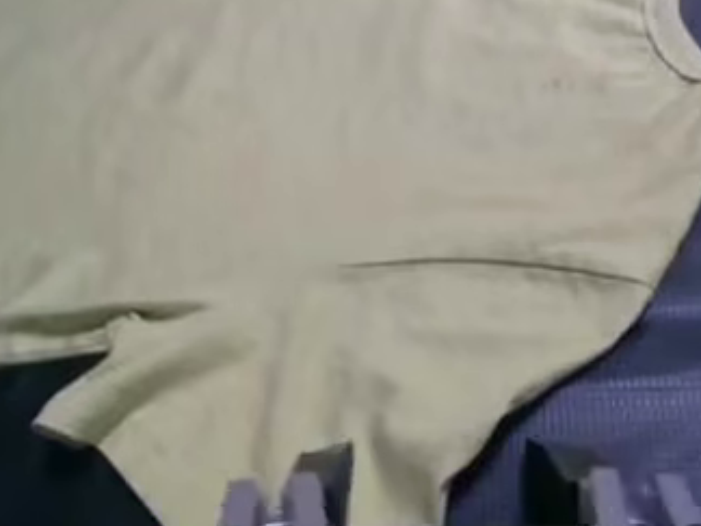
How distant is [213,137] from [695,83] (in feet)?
0.817

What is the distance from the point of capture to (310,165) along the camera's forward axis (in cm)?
35.9

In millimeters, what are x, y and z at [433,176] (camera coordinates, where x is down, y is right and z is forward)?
(-40, 39, 334)

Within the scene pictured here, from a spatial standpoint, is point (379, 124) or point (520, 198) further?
point (379, 124)

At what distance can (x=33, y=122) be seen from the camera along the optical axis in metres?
0.458

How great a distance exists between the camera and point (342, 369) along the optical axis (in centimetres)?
27.2

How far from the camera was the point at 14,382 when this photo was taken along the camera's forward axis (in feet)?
1.037

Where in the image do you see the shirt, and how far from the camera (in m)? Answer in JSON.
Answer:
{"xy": [295, 187], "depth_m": 0.350}

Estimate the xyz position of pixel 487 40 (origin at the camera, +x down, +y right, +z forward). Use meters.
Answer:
(-0.126, 0.078, 0.402)

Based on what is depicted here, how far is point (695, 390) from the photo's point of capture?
0.765 ft

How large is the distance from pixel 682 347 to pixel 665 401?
0.078 feet

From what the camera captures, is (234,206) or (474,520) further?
(234,206)

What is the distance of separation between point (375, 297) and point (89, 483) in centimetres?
12.9

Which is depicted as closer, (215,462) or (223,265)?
(215,462)

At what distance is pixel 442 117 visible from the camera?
1.189 ft

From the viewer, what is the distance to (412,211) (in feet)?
1.053

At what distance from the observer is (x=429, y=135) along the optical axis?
35.5 cm

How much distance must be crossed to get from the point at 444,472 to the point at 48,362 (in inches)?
7.33
